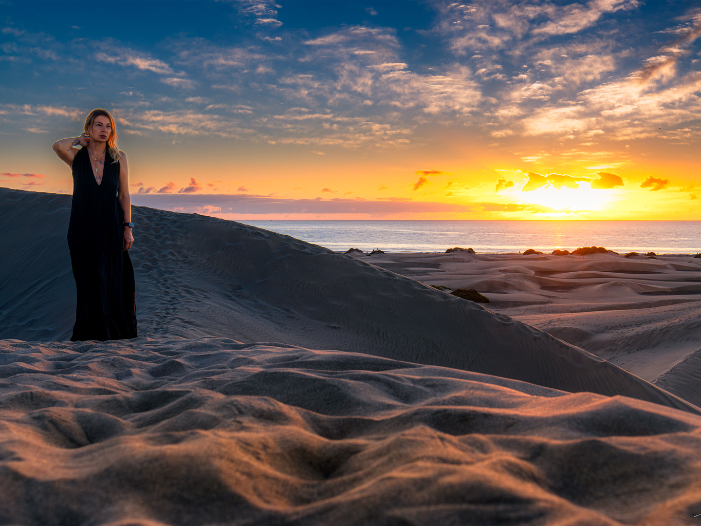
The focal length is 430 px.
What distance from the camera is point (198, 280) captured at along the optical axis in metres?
7.07

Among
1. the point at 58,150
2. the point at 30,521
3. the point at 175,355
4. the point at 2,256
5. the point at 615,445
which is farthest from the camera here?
the point at 2,256

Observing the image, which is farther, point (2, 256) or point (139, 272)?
point (2, 256)

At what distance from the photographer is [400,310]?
21.5ft

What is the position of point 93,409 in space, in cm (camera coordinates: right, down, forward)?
(-111, 63, 186)

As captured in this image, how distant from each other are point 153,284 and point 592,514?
259 inches

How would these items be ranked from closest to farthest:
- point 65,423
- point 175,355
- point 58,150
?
point 65,423 < point 175,355 < point 58,150

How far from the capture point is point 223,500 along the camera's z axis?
112 centimetres

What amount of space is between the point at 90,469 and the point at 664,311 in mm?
9465

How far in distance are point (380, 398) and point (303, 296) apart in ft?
16.9

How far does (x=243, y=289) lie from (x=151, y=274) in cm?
148

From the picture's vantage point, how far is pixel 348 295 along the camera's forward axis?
6921 mm

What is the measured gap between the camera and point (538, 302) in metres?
11.1

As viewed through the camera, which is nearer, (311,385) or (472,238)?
(311,385)

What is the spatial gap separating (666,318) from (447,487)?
27.3 ft

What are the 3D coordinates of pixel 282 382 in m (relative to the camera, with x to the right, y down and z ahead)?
(-0.33, 0.58, 2.10)

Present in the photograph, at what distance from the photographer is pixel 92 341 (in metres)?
3.89

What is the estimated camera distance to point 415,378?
88.9 inches

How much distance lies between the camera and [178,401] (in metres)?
1.86

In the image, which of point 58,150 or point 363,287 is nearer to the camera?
point 58,150

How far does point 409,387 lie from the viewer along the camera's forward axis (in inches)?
82.4

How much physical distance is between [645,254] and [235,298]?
89.2 feet

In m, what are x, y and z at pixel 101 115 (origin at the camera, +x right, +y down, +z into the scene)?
(-2.22, -1.32, 3.86)
